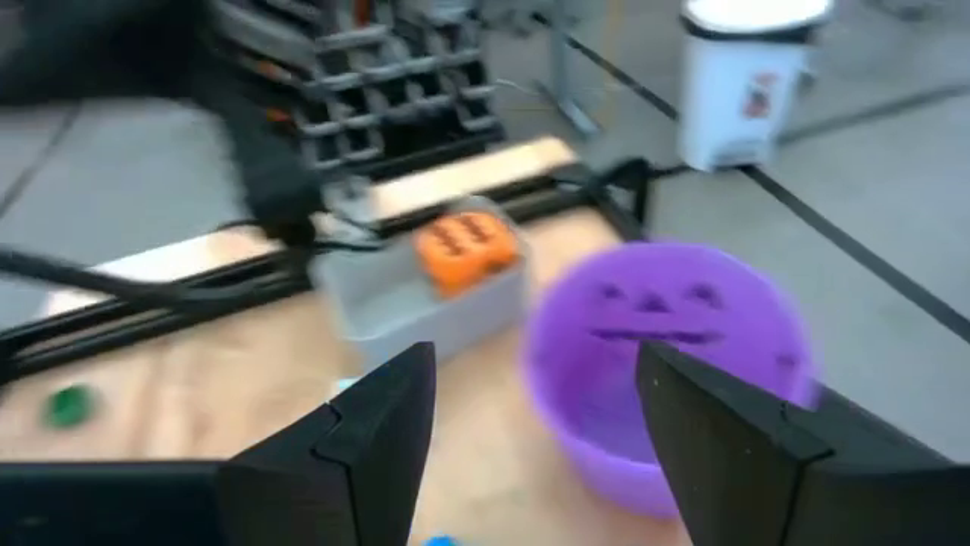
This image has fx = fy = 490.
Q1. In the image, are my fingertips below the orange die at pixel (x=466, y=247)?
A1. Yes

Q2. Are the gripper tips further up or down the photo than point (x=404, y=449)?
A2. Up

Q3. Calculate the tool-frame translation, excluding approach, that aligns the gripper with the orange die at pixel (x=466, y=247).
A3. Left 3 cm, down 9 cm

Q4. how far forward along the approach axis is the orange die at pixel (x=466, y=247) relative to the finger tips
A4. 36 cm

